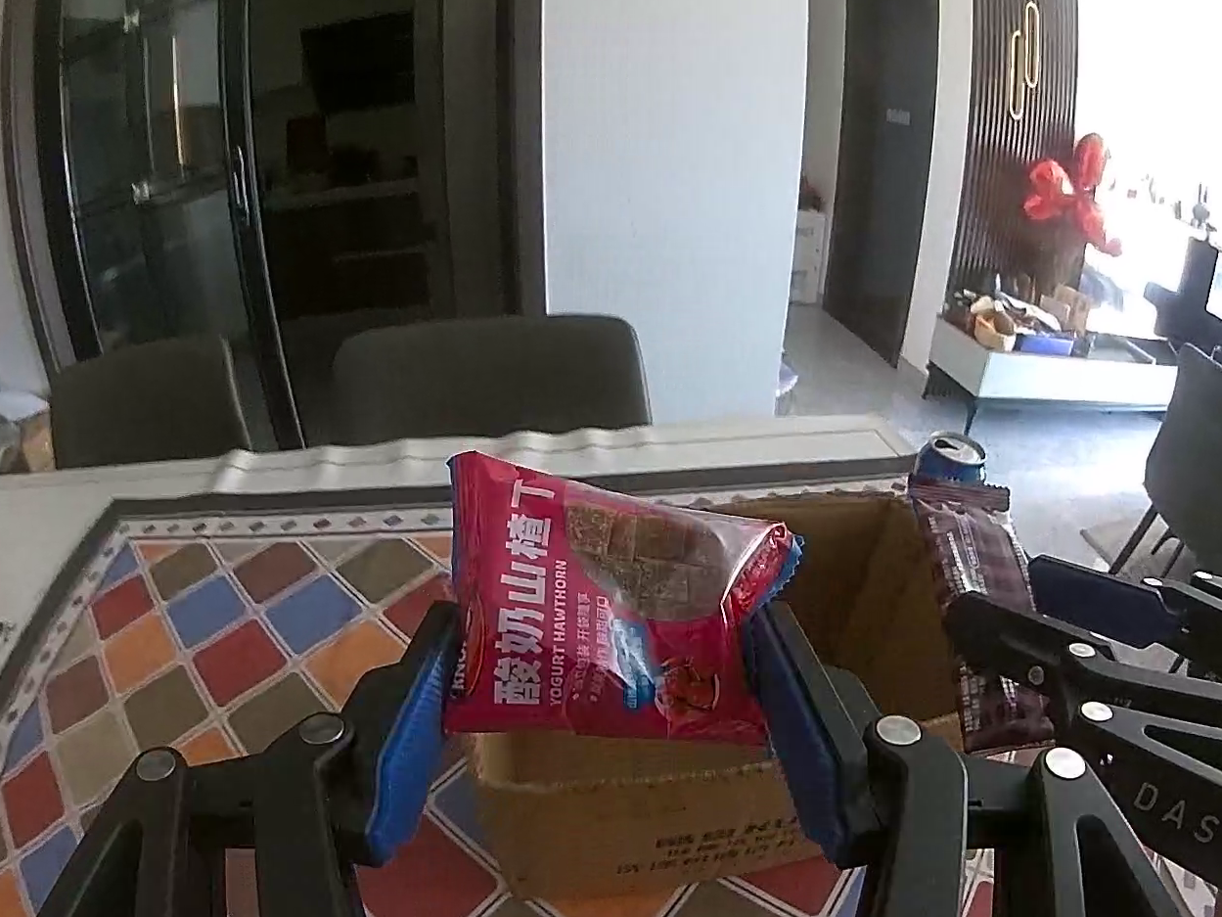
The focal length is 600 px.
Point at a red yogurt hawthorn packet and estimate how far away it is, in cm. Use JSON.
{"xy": [602, 606], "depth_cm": 11.0}
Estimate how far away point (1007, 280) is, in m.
2.100
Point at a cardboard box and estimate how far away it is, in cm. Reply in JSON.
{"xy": [574, 813], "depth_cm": 18.1}
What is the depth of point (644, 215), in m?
1.262
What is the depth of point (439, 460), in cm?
61.8
